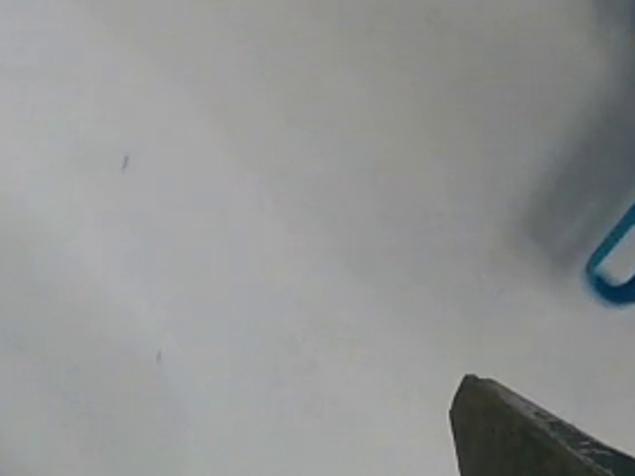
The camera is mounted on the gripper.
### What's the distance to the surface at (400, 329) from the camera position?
The camera is separated from the surface at (400, 329) by 32.4 centimetres.

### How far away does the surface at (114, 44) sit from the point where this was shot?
The distance between the camera and the surface at (114, 44) comes out to 31.1 centimetres.

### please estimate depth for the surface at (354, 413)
From where the picture was taken, the surface at (354, 413) is about 32.6 centimetres away.

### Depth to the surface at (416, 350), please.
Looking through the camera, the surface at (416, 350) is about 32.5 centimetres away.

